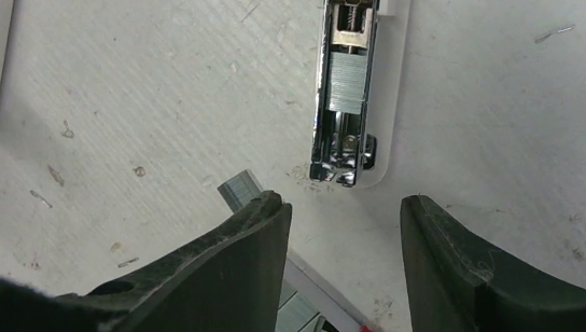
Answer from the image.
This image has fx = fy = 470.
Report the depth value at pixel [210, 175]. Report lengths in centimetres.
20.2
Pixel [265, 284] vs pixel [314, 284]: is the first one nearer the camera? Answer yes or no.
yes
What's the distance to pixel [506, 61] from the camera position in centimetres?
14.9
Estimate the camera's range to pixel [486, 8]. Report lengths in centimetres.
14.6
